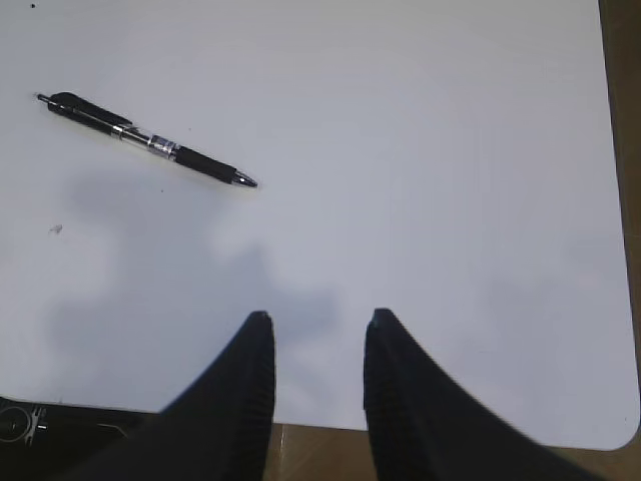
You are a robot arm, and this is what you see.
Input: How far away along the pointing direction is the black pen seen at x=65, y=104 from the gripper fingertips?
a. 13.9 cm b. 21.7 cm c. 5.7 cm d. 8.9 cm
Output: b
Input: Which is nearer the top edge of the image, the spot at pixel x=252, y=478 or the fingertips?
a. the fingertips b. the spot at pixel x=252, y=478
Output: a
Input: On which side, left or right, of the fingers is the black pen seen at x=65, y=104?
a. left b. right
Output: a
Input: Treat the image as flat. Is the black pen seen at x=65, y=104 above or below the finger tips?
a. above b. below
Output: a
